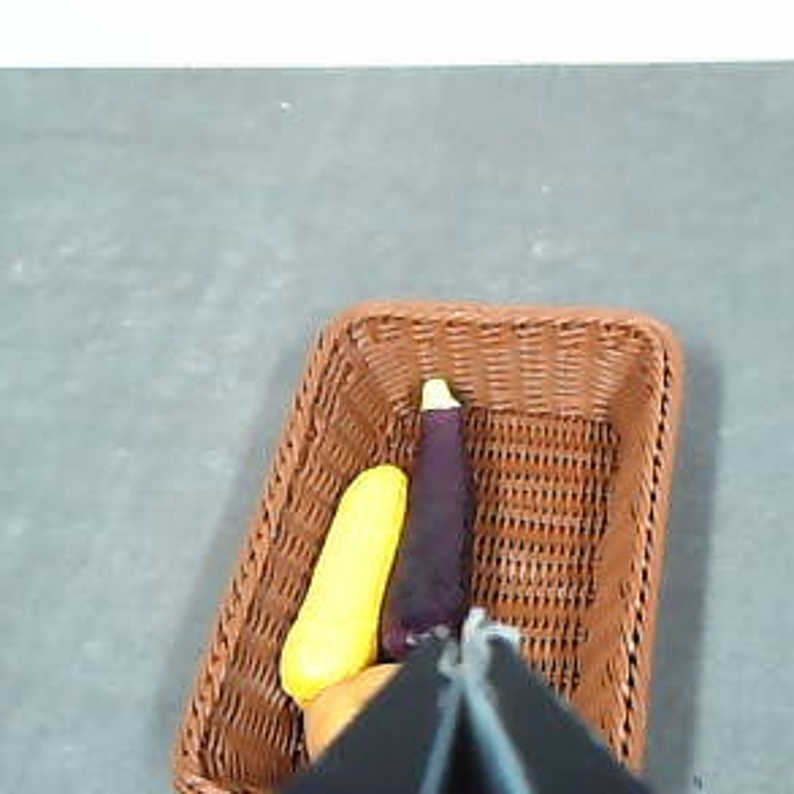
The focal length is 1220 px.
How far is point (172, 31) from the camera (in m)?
0.90
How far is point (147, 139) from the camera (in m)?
0.86
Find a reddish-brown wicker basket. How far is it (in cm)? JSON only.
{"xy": [632, 440], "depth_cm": 60.9}
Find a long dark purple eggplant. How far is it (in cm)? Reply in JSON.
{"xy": [432, 521], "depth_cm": 57.7}
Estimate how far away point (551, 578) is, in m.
0.60
